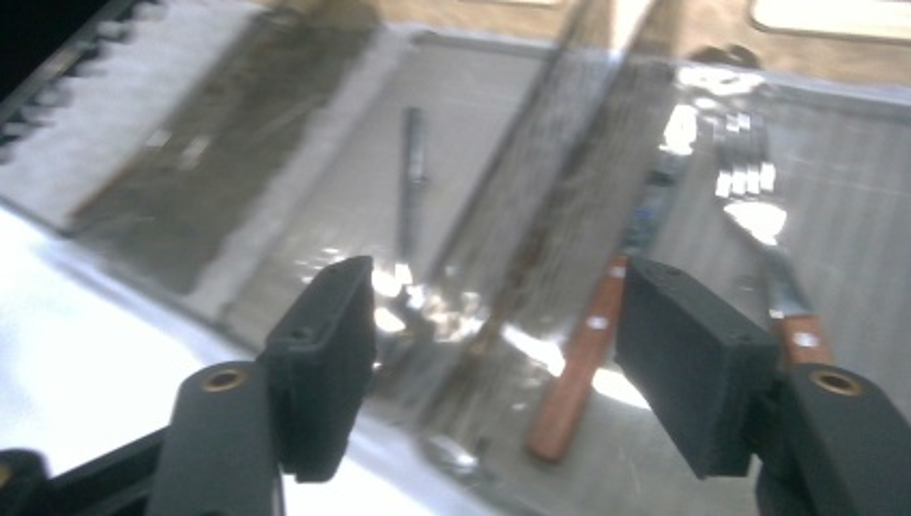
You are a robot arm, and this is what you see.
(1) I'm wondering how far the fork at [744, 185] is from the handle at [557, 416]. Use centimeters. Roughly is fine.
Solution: About 15 centimeters.
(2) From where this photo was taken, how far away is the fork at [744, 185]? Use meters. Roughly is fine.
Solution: The camera is 0.23 meters from the fork at [744, 185].
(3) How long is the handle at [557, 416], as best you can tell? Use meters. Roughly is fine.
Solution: About 0.10 meters, I think.
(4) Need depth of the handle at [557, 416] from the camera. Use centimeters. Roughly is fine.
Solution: Roughly 20 centimeters from the viewpoint.
